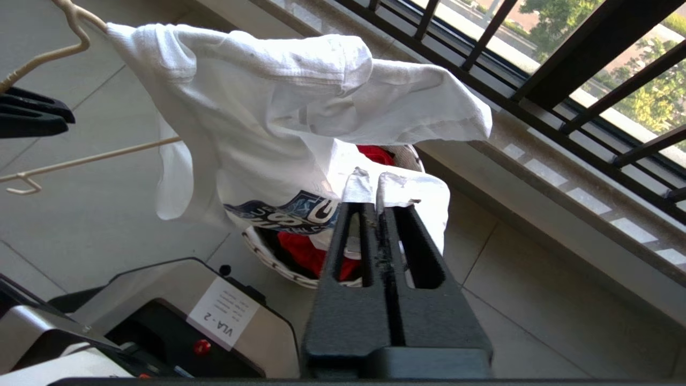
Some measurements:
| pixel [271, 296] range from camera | 90.4cm |
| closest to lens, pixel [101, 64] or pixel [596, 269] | Pixel [596, 269] |
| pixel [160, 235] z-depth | 92.9cm |
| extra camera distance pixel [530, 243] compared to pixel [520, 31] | 29.5cm |
